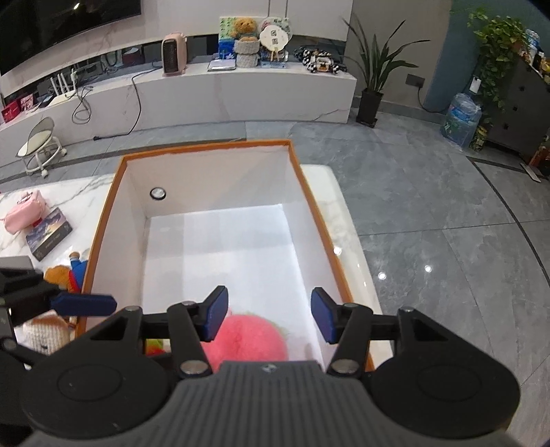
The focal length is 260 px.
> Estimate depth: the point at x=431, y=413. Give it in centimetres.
3.6 cm
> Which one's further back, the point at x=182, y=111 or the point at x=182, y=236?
The point at x=182, y=111
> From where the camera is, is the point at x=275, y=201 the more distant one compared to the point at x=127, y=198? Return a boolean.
True
